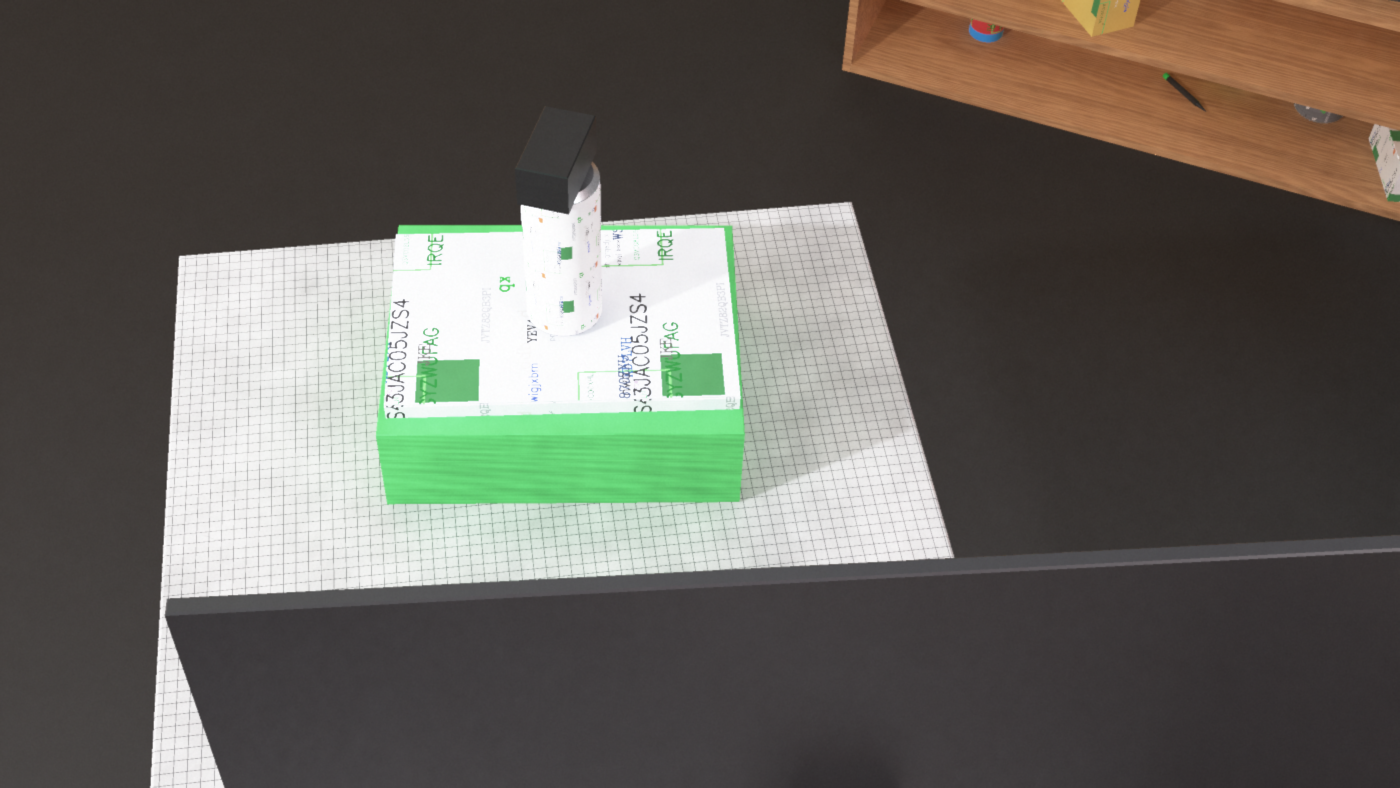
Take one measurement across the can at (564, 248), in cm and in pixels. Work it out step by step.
Real span ~ 5.1 cm
Edge pixels: (524, 249), (600, 248)
Apparent span = sqrt((600 - 524)**2 + (249 - 248)**2) = 76 px
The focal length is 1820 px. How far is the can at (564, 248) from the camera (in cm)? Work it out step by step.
Depth = focal length * real span / apparent span = 1820 * 5.1 / 76 = 122.1 cm
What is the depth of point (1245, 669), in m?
0.79
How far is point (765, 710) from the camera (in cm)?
77.7
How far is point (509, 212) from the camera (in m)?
2.52
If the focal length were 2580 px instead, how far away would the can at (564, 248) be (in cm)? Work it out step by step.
Depth = focal length * real span / apparent span = 2580 * 5.1 / 76 = 173.1 cm
